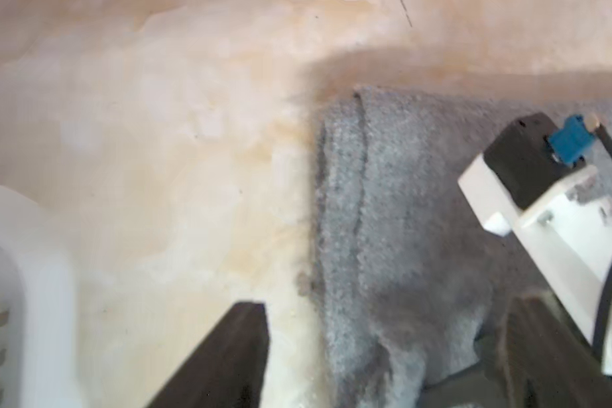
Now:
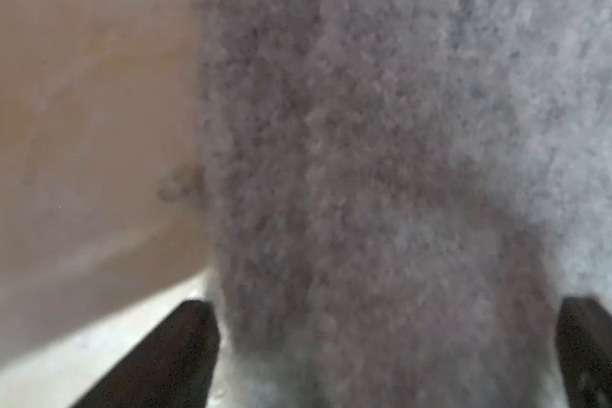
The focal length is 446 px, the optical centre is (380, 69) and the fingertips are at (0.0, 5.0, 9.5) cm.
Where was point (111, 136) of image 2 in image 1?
[282, 267]
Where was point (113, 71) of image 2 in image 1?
[283, 242]
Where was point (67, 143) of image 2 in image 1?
[266, 271]
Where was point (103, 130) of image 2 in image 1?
[279, 265]
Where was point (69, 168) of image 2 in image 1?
[267, 281]
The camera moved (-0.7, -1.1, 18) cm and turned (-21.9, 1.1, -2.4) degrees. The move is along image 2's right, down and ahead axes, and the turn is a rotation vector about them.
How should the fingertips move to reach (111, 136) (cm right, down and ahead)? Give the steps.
In image 1: (282, 267)
Lens distortion: small
With the camera's turn undone = (282, 267) rotated by (21.9, -1.1, 2.4) degrees = (277, 81)
Shift in x = 277 − 111 = 166 px
Pixels from centre = 277 − 380 = -103 px
Depth = (focal length × move right − pixels from centre × move ahead) / shift = (446 × (-0.7) − (-103) × 18) / 166 = (-312.2 − (-1854)) / 166 = 1541.8 / 166 = 9.3 cm
Right of the camera = (x − centre x) × depth / focal length = (111 − 380) × 9.3 / 446 = -5.6 cm
Down from the camera = (y − centre y) × depth / focal length = (136 − 69) × 9.3 / 446 = 1.4 cm
Offset = (right, down, depth) − fingertips = (-5.6, 1.4, 9.3) − (0.0, 5.0, 9.5) = (-5.6, -3.6, -0.2) cm
Between the fingers? no
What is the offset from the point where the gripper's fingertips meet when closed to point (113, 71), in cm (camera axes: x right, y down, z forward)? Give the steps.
In image 1: (283, 242)
Lens distortion: small
With the camera's turn undone = (283, 242) rotated by (21.9, -1.1, 2.4) degrees = (277, 60)
Shift in x = 277 − 113 = 164 px
Pixels from centre = 277 − 380 = -103 px
Depth = (focal length × move right − pixels from centre × move ahead) / shift = (446 × (-0.7) − (-103) × 18) / 164 = (-312.2 − (-1854)) / 164 = 1541.8 / 164 = 9.4 cm
Right of the camera = (x − centre x) × depth / focal length = (113 − 380) × 9.4 / 446 = -5.6 cm
Down from the camera = (y − centre y) × depth / focal length = (71 − 69) × 9.4 / 446 = 0.0 cm
Offset = (right, down, depth) − fingertips = (-5.6, 0.0, 9.4) − (0.0, 5.0, 9.5) = (-5.6, -5.0, -0.1) cm
Between the fingers? no
